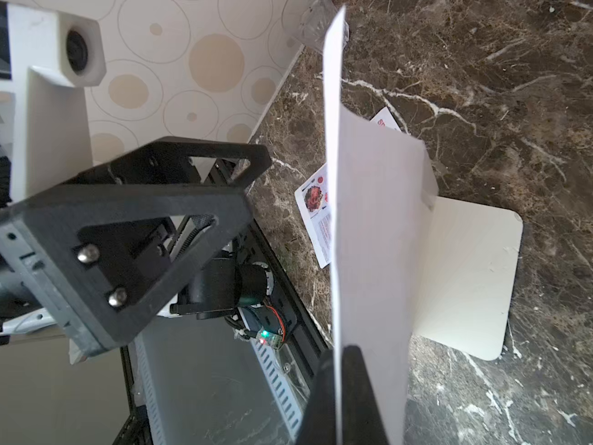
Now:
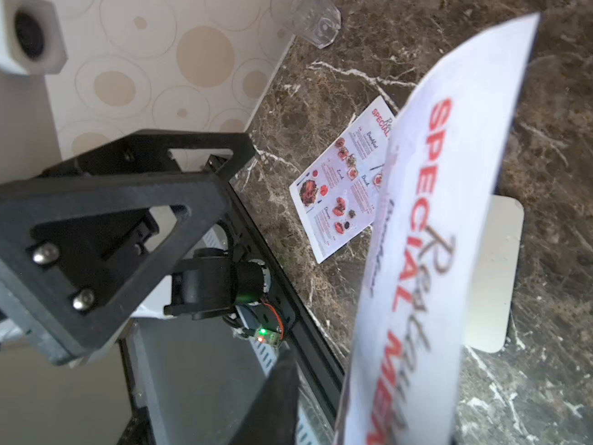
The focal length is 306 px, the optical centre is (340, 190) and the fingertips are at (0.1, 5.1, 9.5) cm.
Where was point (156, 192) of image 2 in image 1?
[188, 202]
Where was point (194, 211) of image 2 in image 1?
[221, 221]
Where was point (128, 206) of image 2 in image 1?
[163, 214]
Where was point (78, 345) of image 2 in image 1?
[110, 339]
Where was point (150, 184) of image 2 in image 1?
[183, 194]
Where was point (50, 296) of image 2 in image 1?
[89, 293]
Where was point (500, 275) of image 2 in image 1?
[498, 286]
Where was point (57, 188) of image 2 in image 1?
[101, 195]
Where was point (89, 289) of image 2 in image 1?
[122, 288]
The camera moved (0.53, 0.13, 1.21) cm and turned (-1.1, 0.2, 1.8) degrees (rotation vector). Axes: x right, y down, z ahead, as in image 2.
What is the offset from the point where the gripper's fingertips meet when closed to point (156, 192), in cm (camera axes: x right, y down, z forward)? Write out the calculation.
Same point in image 1: (188, 202)
Lens distortion: small
With the camera's turn undone = (188, 202) rotated by (1.1, -0.2, -1.8) degrees = (187, 201)
Parallax in x = 187 - 156 = 31 px
Pixels from centre = 187 - 340 = -153 px
Depth = (focal length * move right - pixels from centre * move ahead) / parallax = (306 * 0.53 - (-153) * 1.21) / 31 = (162.18 - (-185.13)) / 31 = 347.31 / 31 = 11.2 cm
Right of the camera = (x - centre x) * depth / focal length = (156 - 340) * 11.2 / 306 = -6.7 cm
Down from the camera = (y - centre y) * depth / focal length = (192 - 190) * 11.2 / 306 = 0.1 cm
From the fingertips = (right, down, depth) - fingertips = (-6.7, 0.1, 11.2) - (0.1, 5.1, 9.5) = (-6.8, -5.0, 1.7) cm
Would the fingertips close on that exact spot? no
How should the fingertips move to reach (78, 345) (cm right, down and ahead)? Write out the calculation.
Same point in image 1: (110, 339)
Lens distortion: small
With the camera's turn undone = (110, 339) rotated by (1.1, -0.2, -1.8) degrees = (115, 339)
Parallax in x = 115 - 78 = 37 px
Pixels from centre = 115 - 340 = -225 px
Depth = (focal length * move right - pixels from centre * move ahead) / parallax = (306 * 0.53 - (-225) * 1.21) / 37 = (162.18 - (-272.25)) / 37 = 434.43 / 37 = 11.7 cm
Right of the camera: about -10.1 cm
Down from the camera: about 5.5 cm
From the fingertips = (right, down, depth) - fingertips = (-10.1, 5.5, 11.7) - (0.1, 5.1, 9.5) = (-10.2, 0.4, 2.2) cm
Would the fingertips close on that exact spot? no
